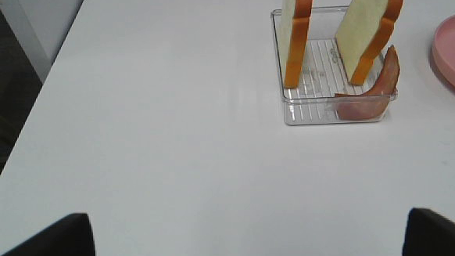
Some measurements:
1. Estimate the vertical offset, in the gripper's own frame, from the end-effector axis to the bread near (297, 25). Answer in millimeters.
33 millimetres up
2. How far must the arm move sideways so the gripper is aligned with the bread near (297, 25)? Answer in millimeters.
63 millimetres right
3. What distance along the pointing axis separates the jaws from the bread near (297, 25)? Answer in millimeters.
approximately 367 millimetres
